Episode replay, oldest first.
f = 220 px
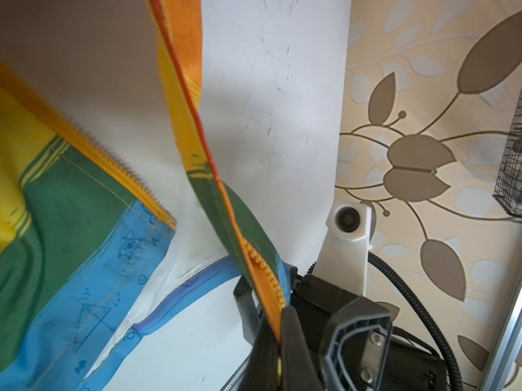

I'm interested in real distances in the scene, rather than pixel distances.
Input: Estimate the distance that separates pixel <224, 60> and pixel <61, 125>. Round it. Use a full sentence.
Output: From pixel <224, 60> to pixel <61, 125> it is 15 centimetres.
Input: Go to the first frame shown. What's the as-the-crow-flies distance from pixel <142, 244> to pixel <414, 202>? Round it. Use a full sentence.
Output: Measured point to point, pixel <142, 244> and pixel <414, 202> are 57 centimetres apart.
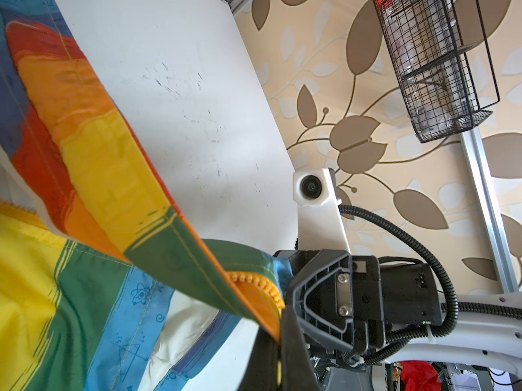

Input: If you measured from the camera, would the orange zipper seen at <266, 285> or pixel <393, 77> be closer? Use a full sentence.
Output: Looking at the orange zipper seen at <266, 285> and pixel <393, 77>, the camera sits closer to the orange zipper seen at <266, 285>.
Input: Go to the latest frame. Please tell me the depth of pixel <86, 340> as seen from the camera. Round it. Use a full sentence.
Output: Looking through the camera, pixel <86, 340> is about 20 centimetres away.
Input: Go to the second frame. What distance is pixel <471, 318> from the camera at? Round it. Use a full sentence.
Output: Seen from the camera, pixel <471, 318> lies at a depth of 23 centimetres.
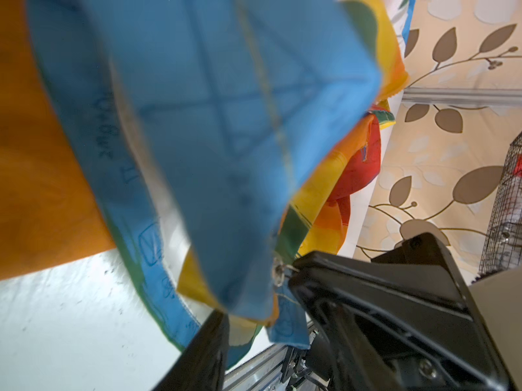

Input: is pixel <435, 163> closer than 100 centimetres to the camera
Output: yep
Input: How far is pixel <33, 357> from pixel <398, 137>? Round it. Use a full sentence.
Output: Between pixel <33, 357> and pixel <398, 137>, the distance is 92 centimetres.
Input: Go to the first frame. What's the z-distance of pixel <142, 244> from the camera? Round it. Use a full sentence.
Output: The depth of pixel <142, 244> is 17 centimetres.
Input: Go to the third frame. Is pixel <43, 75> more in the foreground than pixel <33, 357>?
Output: yep
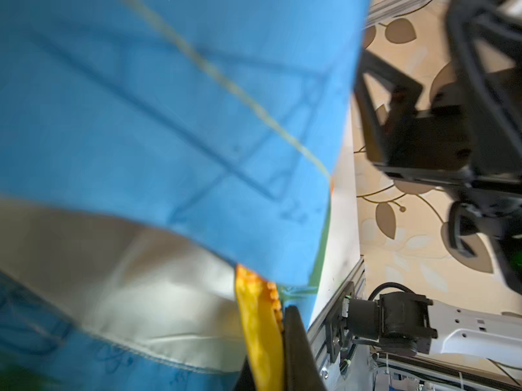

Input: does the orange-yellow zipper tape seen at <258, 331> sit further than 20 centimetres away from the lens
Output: nope
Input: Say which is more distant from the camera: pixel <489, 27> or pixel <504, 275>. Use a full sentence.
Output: Seen from the camera, of pixel <489, 27> and pixel <504, 275> the further one is pixel <504, 275>.
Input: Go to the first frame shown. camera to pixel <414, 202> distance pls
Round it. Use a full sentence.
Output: The depth of pixel <414, 202> is 51 centimetres.
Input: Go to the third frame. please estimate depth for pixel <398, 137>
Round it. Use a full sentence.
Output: The z-distance from the camera to pixel <398, 137> is 75 centimetres.
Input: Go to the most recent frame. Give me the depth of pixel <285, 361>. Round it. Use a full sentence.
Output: The camera sees pixel <285, 361> at a depth of 7 centimetres.
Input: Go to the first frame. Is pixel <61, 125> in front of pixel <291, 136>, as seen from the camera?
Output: yep
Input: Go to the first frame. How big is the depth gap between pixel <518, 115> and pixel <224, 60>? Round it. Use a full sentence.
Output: The extra depth of pixel <518, 115> over pixel <224, 60> is 10 centimetres.
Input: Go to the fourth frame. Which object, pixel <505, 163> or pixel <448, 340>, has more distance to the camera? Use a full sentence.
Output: Depth comparison of pixel <505, 163> and pixel <448, 340>: the farther is pixel <448, 340>.
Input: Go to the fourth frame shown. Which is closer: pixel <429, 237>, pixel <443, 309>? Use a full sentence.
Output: The nearer to the camera, of pixel <429, 237> and pixel <443, 309>, is pixel <443, 309>.
